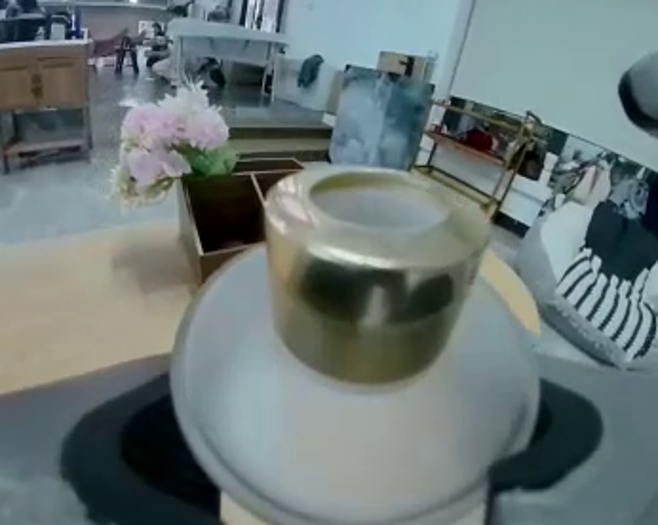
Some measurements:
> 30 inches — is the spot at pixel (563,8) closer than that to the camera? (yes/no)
no
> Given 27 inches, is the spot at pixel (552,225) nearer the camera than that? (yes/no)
no
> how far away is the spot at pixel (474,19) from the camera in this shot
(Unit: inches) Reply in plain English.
Looks like 56.7 inches.
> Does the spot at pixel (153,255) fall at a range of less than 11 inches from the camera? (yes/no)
no
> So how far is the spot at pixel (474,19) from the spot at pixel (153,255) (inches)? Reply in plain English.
Estimated: 93.5 inches.
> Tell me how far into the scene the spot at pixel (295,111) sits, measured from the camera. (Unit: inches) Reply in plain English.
About 95.7 inches.
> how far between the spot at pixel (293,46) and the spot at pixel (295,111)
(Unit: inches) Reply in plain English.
Looks like 43.0 inches.
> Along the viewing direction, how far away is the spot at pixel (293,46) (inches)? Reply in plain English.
That's 106.2 inches.
